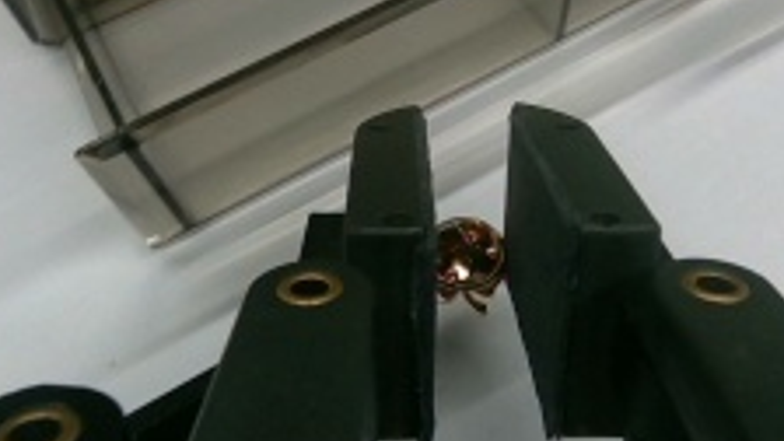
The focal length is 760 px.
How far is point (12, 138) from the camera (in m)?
0.137
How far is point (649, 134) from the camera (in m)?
0.131
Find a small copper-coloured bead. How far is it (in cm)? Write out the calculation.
Location: (470, 246)
Edge pixels: (470, 218), (470, 302)
Apparent size = 302 − 218 = 84 px
Real size ≈ 1.1 cm
Distance from the camera = focal length × real size / apparent size = 760 × 1.1 / 84 = 10.0 cm
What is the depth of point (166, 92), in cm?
13.9
